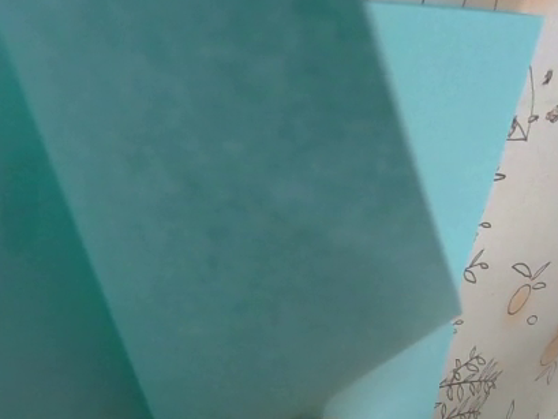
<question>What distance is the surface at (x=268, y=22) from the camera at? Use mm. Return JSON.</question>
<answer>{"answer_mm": 55}</answer>
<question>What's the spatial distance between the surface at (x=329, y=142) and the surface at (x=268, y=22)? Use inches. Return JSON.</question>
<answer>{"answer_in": 0.7}</answer>
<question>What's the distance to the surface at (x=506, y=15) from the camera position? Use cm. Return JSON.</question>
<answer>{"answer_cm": 7.7}</answer>
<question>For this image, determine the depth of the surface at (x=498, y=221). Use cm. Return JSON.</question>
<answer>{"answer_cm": 10.0}</answer>
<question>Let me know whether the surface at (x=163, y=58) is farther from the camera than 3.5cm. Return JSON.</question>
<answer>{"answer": true}</answer>
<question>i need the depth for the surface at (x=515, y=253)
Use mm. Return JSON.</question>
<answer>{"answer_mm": 110}</answer>
